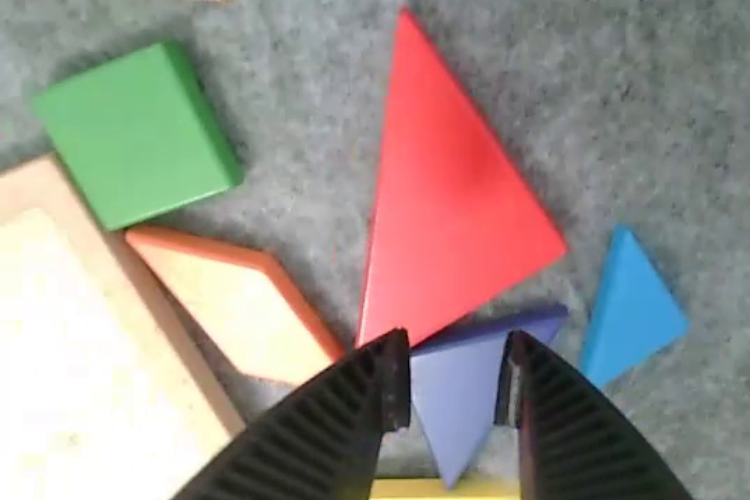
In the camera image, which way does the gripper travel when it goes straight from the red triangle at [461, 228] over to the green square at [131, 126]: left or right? left
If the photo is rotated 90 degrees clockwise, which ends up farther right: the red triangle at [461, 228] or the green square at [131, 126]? the green square
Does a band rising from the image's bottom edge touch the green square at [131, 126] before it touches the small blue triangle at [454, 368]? no
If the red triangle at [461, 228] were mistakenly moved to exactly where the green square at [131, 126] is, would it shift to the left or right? left
